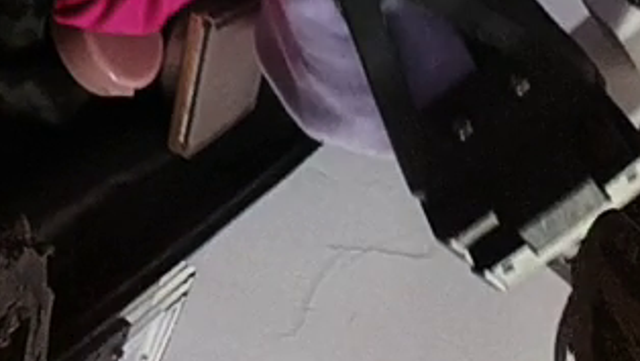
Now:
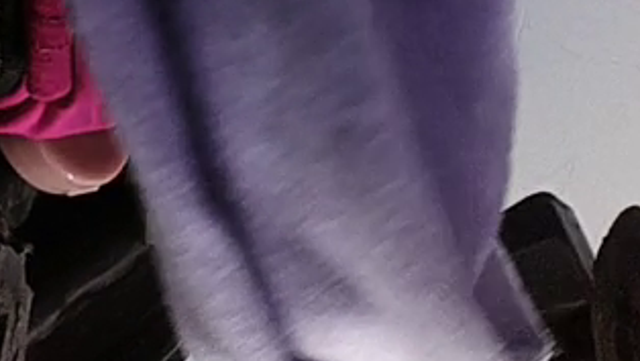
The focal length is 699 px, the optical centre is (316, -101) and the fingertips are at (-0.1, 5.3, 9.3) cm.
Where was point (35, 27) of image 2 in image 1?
out of view
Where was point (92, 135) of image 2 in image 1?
[135, 38]
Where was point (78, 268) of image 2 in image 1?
[114, 155]
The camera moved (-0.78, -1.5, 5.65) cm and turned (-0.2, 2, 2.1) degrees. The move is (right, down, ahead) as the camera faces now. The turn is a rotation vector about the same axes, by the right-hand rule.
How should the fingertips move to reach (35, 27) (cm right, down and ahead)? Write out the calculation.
Same point in image 1: out of view, so can't triangulate
Estimated depth ≈ 13.7 cm
Right of the camera ≈ -5.9 cm
Down from the camera ≈ 2.7 cm
Offset = (right, down, depth) - fingertips = (-5.9, 2.7, 13.7) - (-0.1, 5.3, 9.3) = (-5.8, -2.6, 4.4) cm
Between the fingers? no
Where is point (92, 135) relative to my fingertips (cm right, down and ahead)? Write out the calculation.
Same point in image 1: (135, 38)
Lens distortion: too large to triangulate
Estimated depth ≈ 19.5 cm
Right of the camera ≈ -6.7 cm
Down from the camera ≈ 7.1 cm
Offset = (right, down, depth) - fingertips = (-6.7, 7.1, 19.5) - (-0.1, 5.3, 9.3) = (-6.6, 1.8, 10.2) cm
Between the fingers? no
